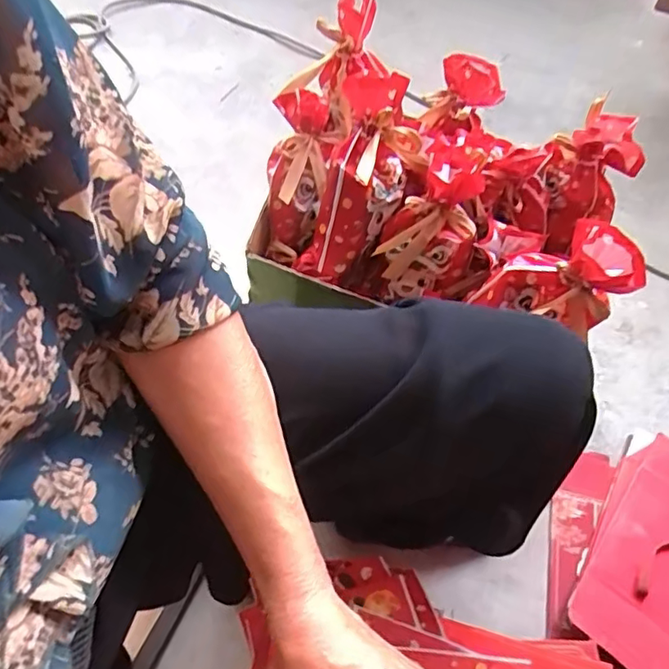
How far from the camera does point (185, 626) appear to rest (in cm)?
69.9

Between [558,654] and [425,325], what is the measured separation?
1.168ft

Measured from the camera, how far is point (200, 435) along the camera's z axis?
31.7 centimetres

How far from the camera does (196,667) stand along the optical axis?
0.669 metres

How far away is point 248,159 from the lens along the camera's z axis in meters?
1.062

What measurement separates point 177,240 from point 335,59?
0.400 meters

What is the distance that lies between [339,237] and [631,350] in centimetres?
62.8

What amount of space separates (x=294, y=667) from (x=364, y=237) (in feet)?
1.356

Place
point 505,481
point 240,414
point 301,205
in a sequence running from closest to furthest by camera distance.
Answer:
point 240,414 < point 505,481 < point 301,205

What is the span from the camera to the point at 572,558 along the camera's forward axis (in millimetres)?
758

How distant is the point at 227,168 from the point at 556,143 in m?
0.702

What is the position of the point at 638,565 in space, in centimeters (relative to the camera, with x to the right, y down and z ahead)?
(40.1, 30.5, 72.8)

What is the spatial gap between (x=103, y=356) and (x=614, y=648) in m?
0.692

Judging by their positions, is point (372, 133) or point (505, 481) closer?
point (505, 481)

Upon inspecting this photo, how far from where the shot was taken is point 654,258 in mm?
1022

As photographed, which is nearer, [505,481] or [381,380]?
[381,380]

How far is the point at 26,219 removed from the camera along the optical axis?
0.840ft

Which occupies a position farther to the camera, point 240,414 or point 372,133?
point 372,133

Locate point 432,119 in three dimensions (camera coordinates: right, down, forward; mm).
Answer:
(115, -252, 647)

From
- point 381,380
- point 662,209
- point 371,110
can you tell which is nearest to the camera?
point 381,380

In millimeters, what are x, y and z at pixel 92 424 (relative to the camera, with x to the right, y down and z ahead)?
(-146, 54, 331)

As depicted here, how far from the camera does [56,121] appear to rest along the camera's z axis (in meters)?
0.213

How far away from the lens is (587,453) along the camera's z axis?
827 millimetres
